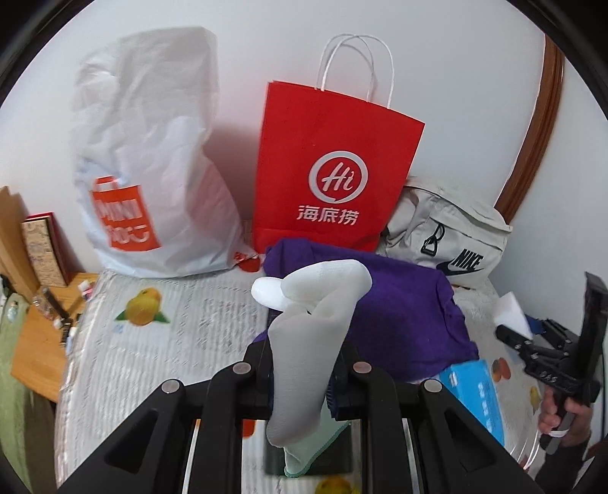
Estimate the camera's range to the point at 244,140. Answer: Approximately 35.3 cm.
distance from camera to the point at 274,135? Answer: Approximately 25.8 cm.
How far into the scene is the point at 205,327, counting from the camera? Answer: Approximately 28.0 cm.
